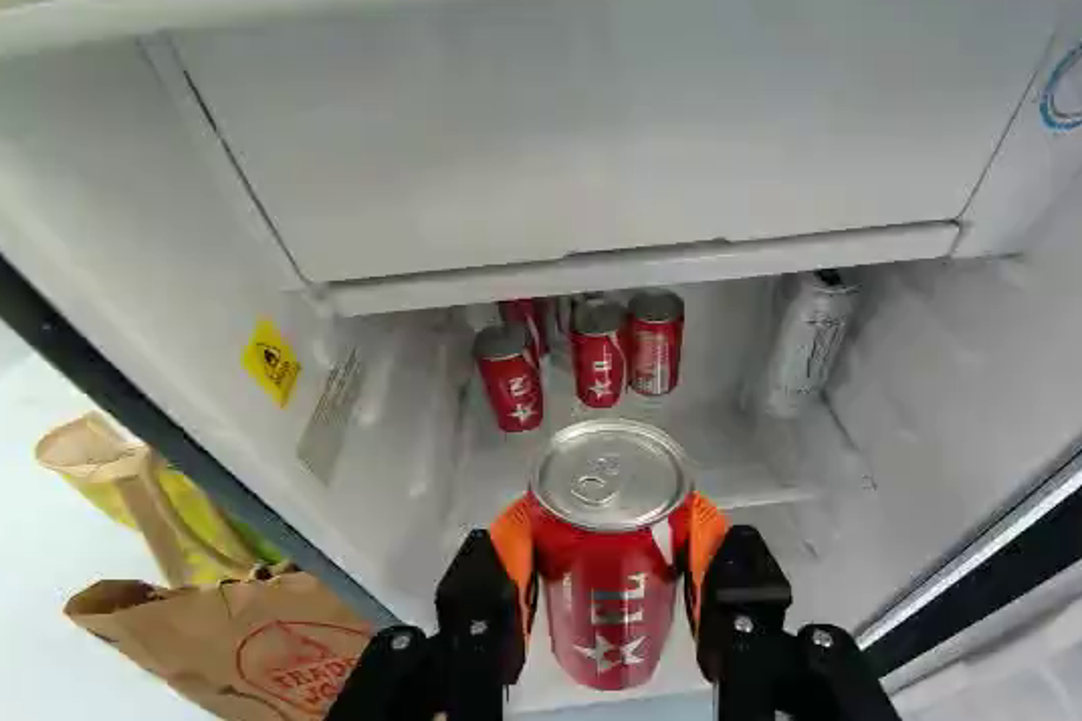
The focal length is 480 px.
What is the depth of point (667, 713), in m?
0.69
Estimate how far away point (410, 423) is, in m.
0.36
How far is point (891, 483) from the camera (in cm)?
40.2
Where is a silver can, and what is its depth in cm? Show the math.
Pixel: (812, 334)
Edges: (778, 334), (839, 355)
Size in the image = sqrt((839 - 778)**2 + (355 - 334)**2) = 65 px
Real size ~ 5.9 cm
Depth = focal length * real size / size in the image = 480 * 5.9 / 65 = 43.6 cm
